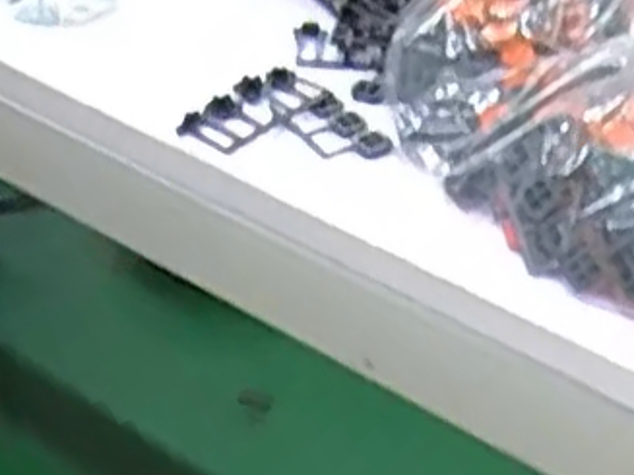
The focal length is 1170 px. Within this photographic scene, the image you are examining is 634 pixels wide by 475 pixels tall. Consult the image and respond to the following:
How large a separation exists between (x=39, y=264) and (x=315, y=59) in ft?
2.298

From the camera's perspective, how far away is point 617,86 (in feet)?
1.148

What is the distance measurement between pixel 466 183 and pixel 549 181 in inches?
1.01

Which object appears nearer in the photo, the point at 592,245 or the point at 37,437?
the point at 592,245

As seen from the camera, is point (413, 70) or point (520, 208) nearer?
point (520, 208)

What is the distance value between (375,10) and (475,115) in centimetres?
9.0

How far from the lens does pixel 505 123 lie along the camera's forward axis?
0.358 m

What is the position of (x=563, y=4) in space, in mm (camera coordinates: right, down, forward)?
(83, -79, 398)

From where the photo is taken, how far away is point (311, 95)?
0.406 metres

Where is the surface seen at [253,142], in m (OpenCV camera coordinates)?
(-0.021, -0.031, 0.381)

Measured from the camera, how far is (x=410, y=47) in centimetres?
39.2

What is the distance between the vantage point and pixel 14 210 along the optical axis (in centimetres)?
105.8

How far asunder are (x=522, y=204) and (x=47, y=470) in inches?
27.79

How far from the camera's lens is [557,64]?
1.190 ft

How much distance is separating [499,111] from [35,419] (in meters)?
0.694

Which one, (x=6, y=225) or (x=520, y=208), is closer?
(x=520, y=208)

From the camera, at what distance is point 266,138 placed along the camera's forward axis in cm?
38.4

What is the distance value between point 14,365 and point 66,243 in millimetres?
131

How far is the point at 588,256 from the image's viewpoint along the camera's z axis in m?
0.329

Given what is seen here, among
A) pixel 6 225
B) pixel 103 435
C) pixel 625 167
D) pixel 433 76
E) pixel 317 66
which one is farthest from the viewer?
pixel 6 225

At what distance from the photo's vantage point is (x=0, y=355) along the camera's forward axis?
1.012 meters

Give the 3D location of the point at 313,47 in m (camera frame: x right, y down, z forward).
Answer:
(-0.001, -0.070, 0.434)

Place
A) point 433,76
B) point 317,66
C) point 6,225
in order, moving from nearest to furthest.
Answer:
point 433,76 < point 317,66 < point 6,225
